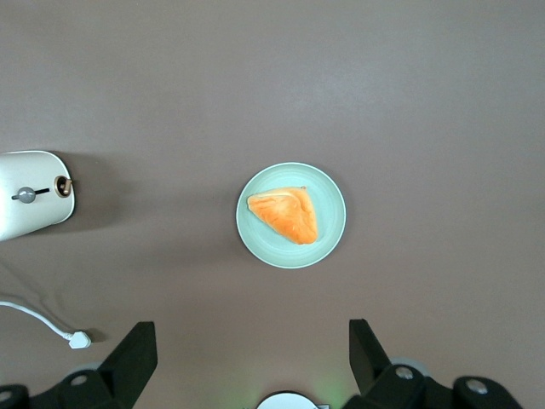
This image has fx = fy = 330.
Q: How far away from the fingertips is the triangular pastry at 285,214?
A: I estimate 428 millimeters.
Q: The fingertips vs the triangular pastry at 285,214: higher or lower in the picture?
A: In the picture, the fingertips appear lower than the triangular pastry at 285,214.
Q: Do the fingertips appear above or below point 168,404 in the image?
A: The fingertips appear above point 168,404 in the image.
